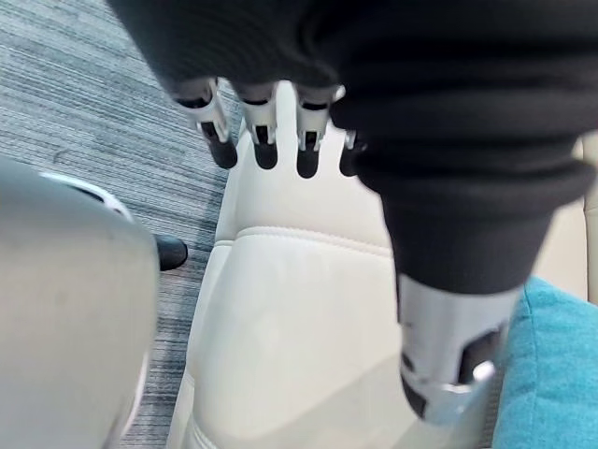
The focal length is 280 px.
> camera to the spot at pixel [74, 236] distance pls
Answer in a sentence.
From where the picture was taken, the spot at pixel [74, 236] is about 6.2 in away.
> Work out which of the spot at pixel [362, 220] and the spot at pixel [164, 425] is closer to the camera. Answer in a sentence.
Of the two, the spot at pixel [362, 220] and the spot at pixel [164, 425], the one nearest the camera is the spot at pixel [362, 220].
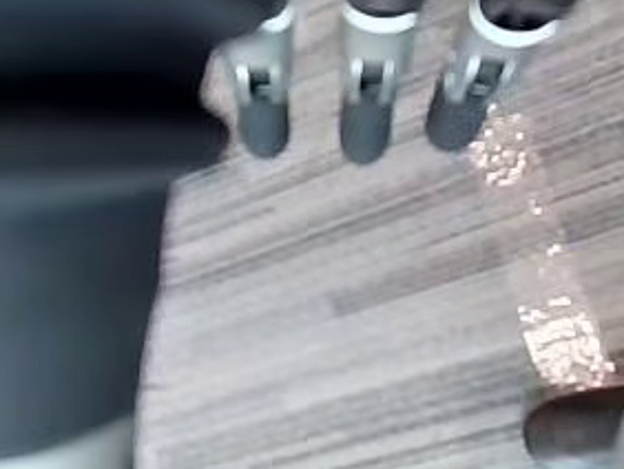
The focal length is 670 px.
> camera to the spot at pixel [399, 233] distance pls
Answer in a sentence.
From where the picture was taken, the spot at pixel [399, 233] is about 24.5 in away.
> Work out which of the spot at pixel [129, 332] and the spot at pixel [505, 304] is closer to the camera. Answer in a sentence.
Of the two, the spot at pixel [129, 332] and the spot at pixel [505, 304], the one nearest the camera is the spot at pixel [129, 332].
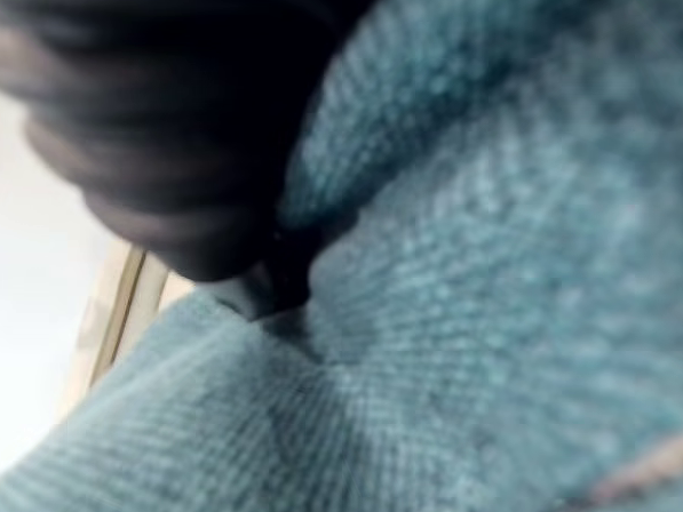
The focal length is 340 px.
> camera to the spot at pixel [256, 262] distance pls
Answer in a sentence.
From where the picture was taken, the spot at pixel [256, 262] is about 3.2 in away.
